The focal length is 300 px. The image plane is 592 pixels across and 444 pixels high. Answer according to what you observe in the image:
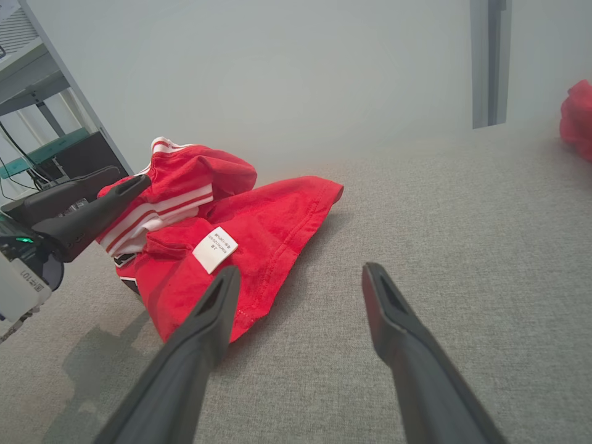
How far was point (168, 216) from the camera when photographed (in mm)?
271

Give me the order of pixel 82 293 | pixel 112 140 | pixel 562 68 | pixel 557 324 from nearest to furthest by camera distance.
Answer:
pixel 557 324, pixel 82 293, pixel 562 68, pixel 112 140

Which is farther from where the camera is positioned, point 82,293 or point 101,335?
point 82,293

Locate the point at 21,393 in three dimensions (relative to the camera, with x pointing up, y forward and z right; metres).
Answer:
(-0.159, 0.263, -0.257)

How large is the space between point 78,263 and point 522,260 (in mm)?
524

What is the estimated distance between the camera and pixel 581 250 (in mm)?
194

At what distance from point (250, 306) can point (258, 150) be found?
669 mm

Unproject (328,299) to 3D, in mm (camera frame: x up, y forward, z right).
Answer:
(-58, 225, 24)

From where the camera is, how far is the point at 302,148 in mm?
807

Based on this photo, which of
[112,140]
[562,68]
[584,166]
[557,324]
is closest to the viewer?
[557,324]

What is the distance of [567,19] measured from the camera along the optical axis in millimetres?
556

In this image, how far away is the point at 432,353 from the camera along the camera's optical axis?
6.8 cm

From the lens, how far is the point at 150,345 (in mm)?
249

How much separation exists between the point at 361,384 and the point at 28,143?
2987 mm

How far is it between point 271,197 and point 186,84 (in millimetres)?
627

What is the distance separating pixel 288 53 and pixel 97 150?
1426 mm

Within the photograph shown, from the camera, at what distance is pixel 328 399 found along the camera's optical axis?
0.561 ft

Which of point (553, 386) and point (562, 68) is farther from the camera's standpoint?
point (562, 68)

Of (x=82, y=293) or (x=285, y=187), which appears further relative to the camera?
(x=82, y=293)

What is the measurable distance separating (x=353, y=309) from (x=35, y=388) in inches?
11.75

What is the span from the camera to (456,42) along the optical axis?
0.616m

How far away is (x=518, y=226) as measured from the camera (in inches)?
8.96

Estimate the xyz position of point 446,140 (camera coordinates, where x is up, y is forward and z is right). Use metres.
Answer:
(0.107, 0.410, 0.199)
